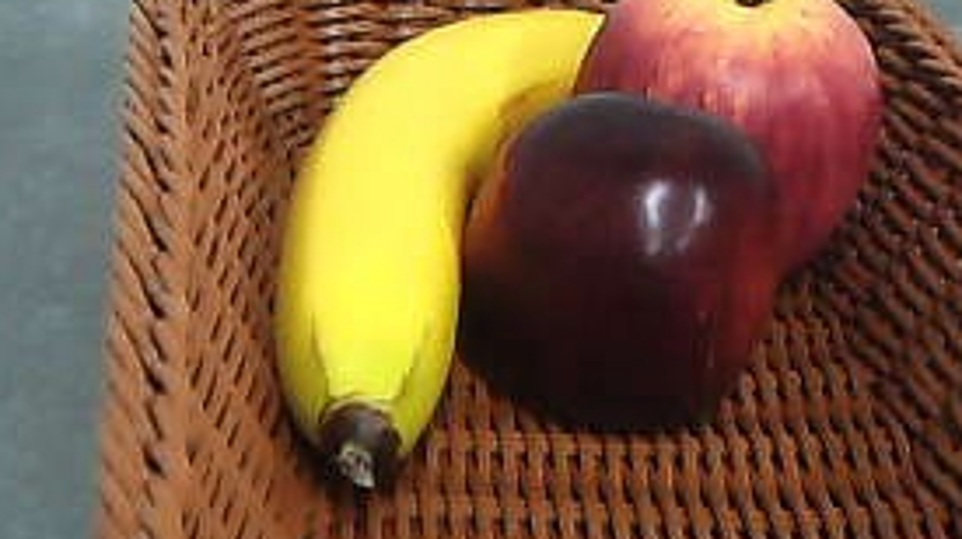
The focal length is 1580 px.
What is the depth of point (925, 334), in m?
0.340
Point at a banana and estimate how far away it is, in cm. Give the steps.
Pixel: (393, 162)
Endpoints: (297, 173), (461, 243)
Apparent size = √((461 - 297)² + (243 - 173)²) = 178 px
Actual size ≈ 4.0 cm
Depth = focal length × actual size / apparent size = 1580 × 4.0 / 178 = 35.5 cm
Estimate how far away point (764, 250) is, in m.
0.314
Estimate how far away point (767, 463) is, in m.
0.327
